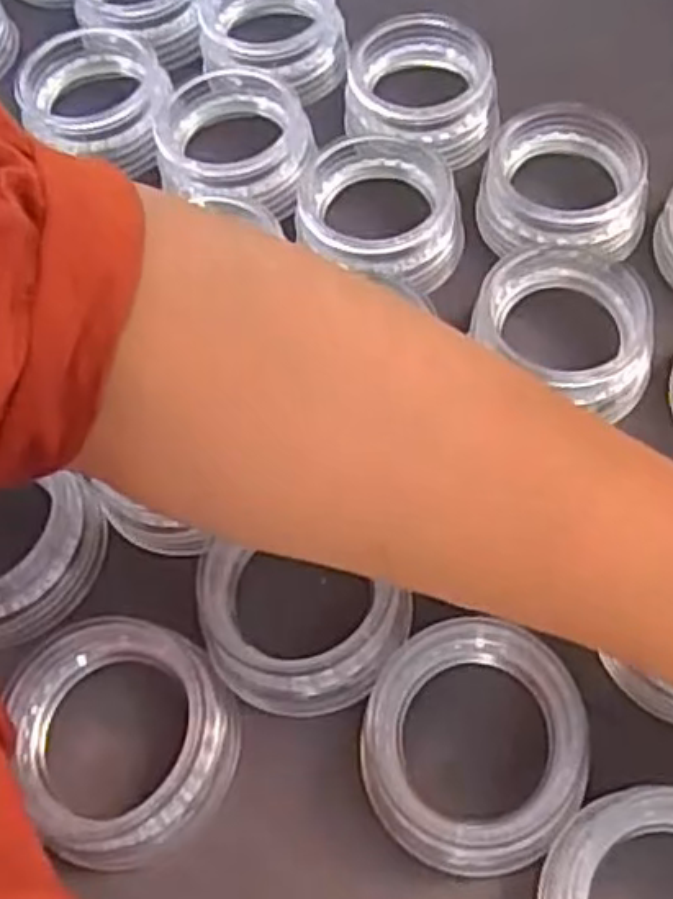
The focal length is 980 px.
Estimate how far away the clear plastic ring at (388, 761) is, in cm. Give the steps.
Endpoints: (472, 617), (472, 879)
Actual size ~ 7.7 cm
Apparent size = 879 - 617 = 262 px
Depth = focal length * actual size / apparent size = 980 * 7.7 / 262 = 28.8 cm
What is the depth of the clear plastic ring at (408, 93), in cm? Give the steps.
Endpoints: (451, 18), (451, 169)
Actual size ~ 6.6 cm
Apparent size = 169 - 18 = 151 px
Depth = focal length * actual size / apparent size = 980 * 6.6 / 151 = 42.8 cm
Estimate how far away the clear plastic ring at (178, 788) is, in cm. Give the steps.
Endpoints: (122, 617), (122, 871)
Actual size ~ 7.6 cm
Apparent size = 871 - 617 = 254 px
Depth = focal length * actual size / apparent size = 980 * 7.6 / 254 = 29.3 cm
